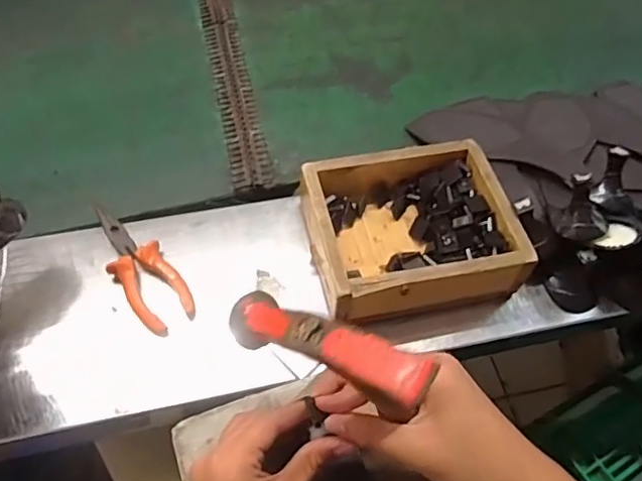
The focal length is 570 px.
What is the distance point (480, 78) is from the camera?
29.37 inches

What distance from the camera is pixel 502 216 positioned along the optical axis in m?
0.52

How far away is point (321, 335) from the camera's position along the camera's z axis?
0.983 ft

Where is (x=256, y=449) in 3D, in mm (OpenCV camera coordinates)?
(-41, 131, 355)

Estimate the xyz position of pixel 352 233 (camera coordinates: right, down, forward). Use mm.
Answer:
(31, -7, 560)

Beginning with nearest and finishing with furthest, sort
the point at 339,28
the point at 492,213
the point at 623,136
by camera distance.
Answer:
the point at 492,213, the point at 623,136, the point at 339,28

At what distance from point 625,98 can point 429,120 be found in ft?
0.79

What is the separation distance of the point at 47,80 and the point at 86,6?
17.7 cm

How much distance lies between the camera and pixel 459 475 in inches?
13.20

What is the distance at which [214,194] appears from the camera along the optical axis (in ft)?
2.03

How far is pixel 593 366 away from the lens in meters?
1.36

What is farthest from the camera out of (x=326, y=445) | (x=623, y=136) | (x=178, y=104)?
(x=178, y=104)

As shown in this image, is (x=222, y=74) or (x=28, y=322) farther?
(x=222, y=74)

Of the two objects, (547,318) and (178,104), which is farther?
(178,104)

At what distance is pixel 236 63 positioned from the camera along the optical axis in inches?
28.66

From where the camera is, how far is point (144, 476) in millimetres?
548

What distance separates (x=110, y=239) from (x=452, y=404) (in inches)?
14.06

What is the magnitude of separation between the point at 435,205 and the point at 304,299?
15.7cm

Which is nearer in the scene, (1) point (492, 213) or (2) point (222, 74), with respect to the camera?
(1) point (492, 213)

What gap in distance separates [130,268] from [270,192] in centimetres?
18.1

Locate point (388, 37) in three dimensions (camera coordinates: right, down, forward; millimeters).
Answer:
(93, -279, 780)

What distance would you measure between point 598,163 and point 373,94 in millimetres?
280

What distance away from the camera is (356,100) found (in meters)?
0.71
